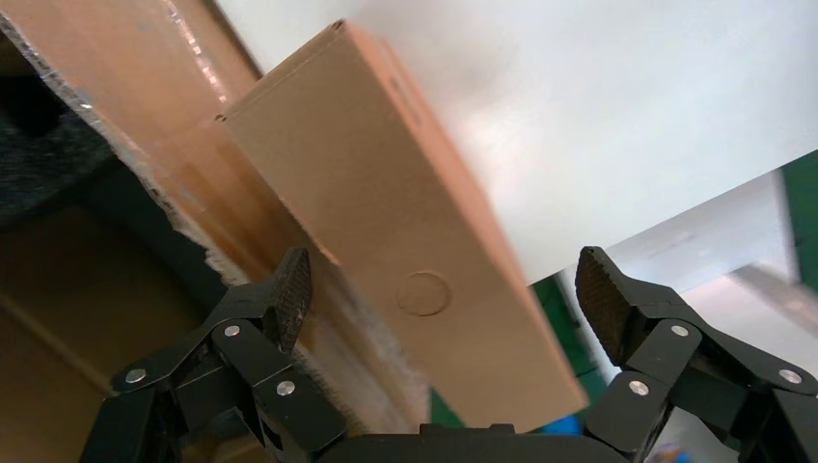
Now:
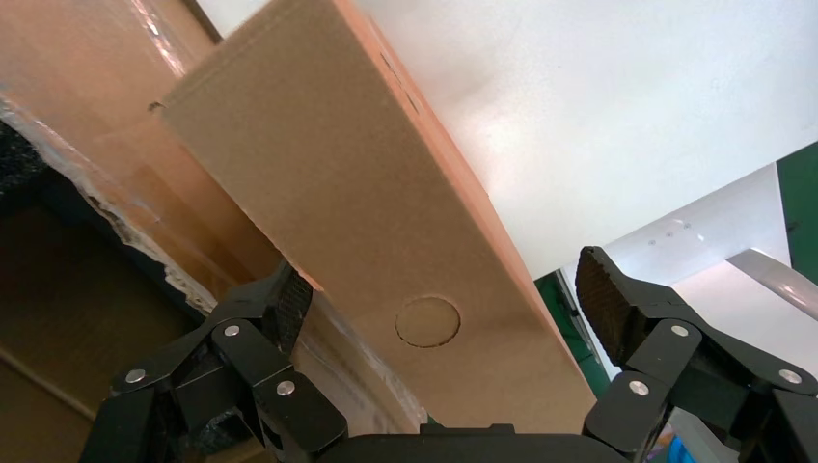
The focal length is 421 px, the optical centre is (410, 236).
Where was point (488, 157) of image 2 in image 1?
[492, 167]
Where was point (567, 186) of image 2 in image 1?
[566, 195]
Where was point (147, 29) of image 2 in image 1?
[191, 50]
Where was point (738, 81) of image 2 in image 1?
[727, 100]
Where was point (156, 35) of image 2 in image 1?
[198, 55]
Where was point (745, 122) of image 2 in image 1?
[734, 138]
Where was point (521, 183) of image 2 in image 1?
[523, 192]
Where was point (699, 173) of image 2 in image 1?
[692, 185]
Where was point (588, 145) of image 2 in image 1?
[586, 157]
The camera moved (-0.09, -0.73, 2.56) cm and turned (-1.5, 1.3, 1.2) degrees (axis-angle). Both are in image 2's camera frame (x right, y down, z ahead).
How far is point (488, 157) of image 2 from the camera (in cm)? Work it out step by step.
Match in image 1: (492, 167)
Lens distortion: small
With the camera's turn undone = (492, 167) rotated by (1.5, -1.3, -1.2) degrees = (481, 154)
Disparity in x = 481 - 488 = -7 px, too small to triangulate
Depth ≈ 32.6 cm
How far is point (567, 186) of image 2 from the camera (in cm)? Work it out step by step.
Match in image 1: (566, 195)
Lens distortion: small
With the camera's turn undone = (566, 195) rotated by (1.5, -1.3, -1.2) degrees = (555, 181)
Disparity in x = 555 - 567 = -12 px
Pixels from centre = 555 - 410 = 145 px
Depth = (focal length * move right - pixels from centre * move ahead) / disparity = (421 * (-0.09) - 145 * 2.56) / (-12) = (-37.89 - 371.2) / (-12) = -409.09 / (-12) = 34.1 cm
